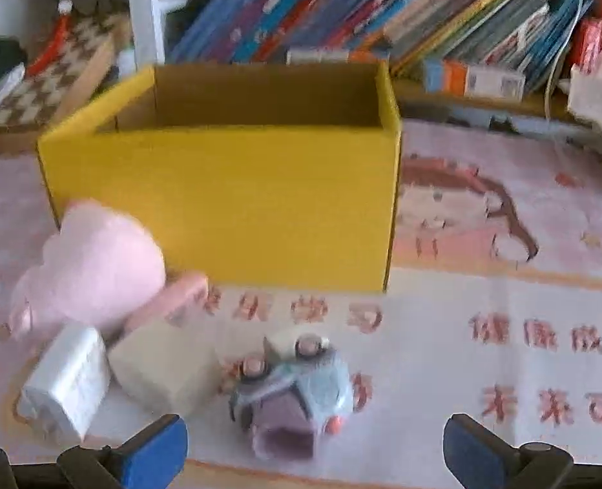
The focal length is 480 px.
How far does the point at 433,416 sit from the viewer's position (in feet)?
0.809

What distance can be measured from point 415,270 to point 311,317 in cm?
9.4

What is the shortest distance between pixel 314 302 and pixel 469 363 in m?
0.111

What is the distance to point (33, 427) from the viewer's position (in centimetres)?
23.8

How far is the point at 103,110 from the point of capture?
1.227 feet

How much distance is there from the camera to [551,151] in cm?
58.1

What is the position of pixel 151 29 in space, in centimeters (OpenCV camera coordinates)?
(-22.2, -32.8, 65.1)

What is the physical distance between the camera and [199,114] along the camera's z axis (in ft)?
1.606

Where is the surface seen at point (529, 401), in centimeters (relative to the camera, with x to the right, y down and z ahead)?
(13.6, 8.9, 25.1)

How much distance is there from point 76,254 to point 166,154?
3.21 inches

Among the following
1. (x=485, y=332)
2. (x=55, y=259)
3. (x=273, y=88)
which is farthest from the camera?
(x=273, y=88)

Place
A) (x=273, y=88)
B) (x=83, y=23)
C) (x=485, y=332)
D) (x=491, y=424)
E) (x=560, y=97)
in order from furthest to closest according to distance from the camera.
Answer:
1. (x=83, y=23)
2. (x=560, y=97)
3. (x=273, y=88)
4. (x=485, y=332)
5. (x=491, y=424)

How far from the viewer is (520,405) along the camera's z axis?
24.9cm

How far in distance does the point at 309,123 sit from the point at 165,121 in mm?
154

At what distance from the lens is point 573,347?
286 millimetres

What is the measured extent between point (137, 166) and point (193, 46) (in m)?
0.533

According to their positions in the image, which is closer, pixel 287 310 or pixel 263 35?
pixel 287 310

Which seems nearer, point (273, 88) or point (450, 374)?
point (450, 374)

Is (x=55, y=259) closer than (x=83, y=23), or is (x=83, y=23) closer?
(x=55, y=259)

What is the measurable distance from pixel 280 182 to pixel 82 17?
679 millimetres

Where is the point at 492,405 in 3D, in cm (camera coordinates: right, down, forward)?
(11.0, 9.0, 25.0)

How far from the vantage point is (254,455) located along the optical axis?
0.749 ft

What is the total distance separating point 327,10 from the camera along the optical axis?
0.671 m
